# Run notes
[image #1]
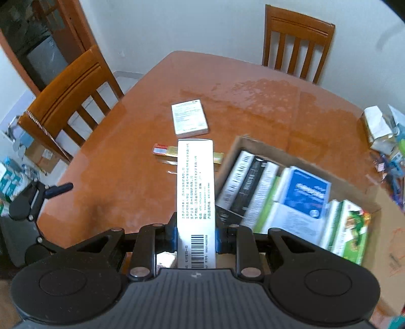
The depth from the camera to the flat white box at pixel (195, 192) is 10.7cm.
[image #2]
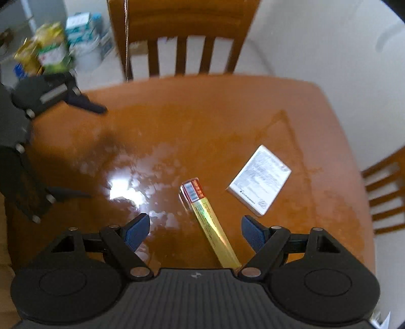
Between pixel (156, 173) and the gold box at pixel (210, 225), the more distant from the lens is pixel (156, 173).
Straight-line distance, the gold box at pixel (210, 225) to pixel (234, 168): 10.7cm.
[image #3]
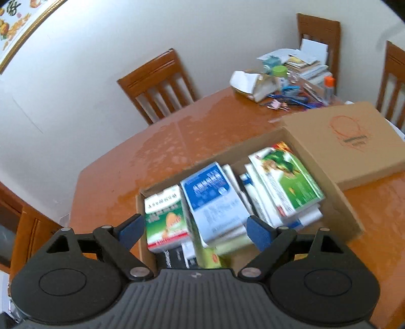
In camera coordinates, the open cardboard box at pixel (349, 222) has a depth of 17.2cm.
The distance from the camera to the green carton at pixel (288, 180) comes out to 25.8cm.
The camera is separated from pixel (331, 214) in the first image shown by 25.6cm.
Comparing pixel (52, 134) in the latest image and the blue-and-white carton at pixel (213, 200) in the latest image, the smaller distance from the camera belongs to the blue-and-white carton at pixel (213, 200) in the latest image.
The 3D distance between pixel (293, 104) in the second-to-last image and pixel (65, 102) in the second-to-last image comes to 42.8cm.
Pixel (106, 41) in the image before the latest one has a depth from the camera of 117.2cm.
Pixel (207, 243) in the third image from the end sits 10.4cm from the camera.
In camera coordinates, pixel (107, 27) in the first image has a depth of 120.5cm.
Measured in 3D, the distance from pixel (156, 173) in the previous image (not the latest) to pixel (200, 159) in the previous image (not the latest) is 7.1cm.
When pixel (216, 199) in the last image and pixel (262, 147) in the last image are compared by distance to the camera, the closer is pixel (216, 199) in the last image.
